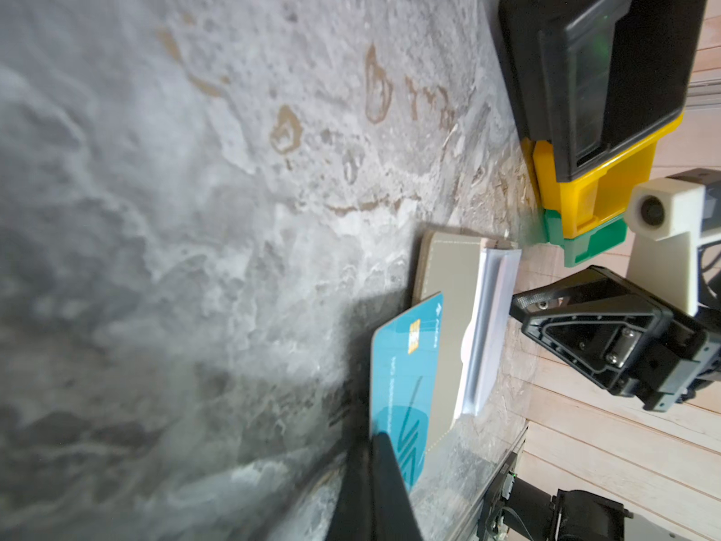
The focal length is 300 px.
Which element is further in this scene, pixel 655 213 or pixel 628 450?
pixel 628 450

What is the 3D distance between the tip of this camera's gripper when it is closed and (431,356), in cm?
4.6

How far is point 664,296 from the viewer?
0.21 meters

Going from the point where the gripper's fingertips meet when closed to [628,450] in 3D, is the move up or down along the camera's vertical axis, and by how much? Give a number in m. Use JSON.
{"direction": "down", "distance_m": 0.292}

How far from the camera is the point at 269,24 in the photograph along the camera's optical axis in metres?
0.06

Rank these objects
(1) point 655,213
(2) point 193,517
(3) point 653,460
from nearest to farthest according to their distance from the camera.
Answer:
(2) point 193,517 < (1) point 655,213 < (3) point 653,460

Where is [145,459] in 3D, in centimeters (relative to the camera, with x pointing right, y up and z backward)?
(-3.7, -3.1, -5.3)

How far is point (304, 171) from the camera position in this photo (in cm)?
6.9

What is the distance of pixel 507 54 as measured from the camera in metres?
0.16

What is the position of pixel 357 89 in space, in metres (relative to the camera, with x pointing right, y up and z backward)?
(-0.001, 0.043, -0.078)

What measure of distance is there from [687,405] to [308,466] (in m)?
0.82

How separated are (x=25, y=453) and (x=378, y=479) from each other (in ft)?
0.21

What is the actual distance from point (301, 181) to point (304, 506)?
0.285ft

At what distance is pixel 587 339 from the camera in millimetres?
226

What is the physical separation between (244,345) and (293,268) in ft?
0.06

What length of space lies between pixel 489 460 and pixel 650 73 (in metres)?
0.36

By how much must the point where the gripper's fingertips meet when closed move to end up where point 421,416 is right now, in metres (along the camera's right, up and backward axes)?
(0.023, -0.004, -0.033)

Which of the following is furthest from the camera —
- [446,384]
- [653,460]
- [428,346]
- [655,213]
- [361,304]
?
[653,460]

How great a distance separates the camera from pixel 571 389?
2.178 feet

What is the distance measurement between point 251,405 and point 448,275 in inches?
3.49

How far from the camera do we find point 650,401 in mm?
199

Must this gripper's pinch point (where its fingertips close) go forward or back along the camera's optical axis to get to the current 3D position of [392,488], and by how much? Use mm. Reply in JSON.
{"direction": "back", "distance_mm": 23}

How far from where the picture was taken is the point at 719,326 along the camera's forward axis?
0.22 m

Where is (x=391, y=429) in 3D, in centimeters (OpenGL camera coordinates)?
(1.1, -5.1, -10.3)

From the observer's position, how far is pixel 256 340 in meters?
0.07

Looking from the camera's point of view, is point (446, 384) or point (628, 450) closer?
point (446, 384)

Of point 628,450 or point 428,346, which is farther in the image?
point 628,450
